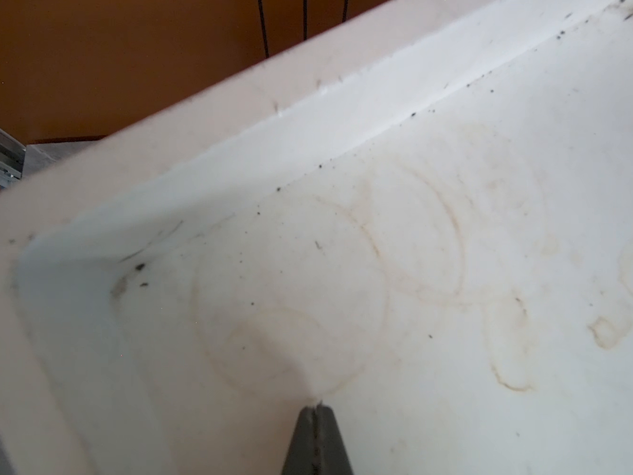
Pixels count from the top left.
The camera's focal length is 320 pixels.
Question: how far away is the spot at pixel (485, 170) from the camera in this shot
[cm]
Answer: Its depth is about 11.3 centimeters.

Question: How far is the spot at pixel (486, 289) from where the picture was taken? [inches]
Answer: Approximately 4.1 inches.

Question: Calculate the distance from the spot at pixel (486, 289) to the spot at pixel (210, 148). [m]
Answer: I'd say 0.094 meters.

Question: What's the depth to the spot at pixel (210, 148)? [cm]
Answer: Somewhere near 7.9 centimeters.

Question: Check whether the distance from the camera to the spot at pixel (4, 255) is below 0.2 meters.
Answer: yes

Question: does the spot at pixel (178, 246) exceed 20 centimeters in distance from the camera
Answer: no

